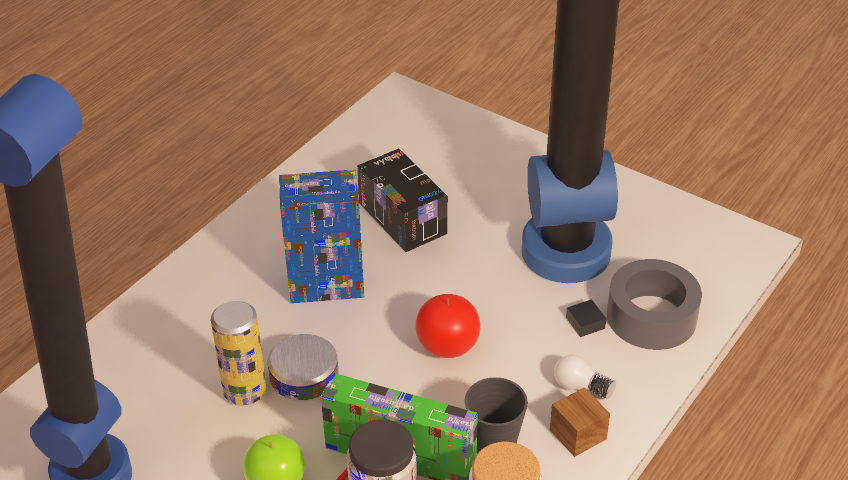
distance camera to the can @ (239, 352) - 1.53 m
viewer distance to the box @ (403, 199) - 1.77 m
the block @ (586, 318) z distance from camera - 1.67 m
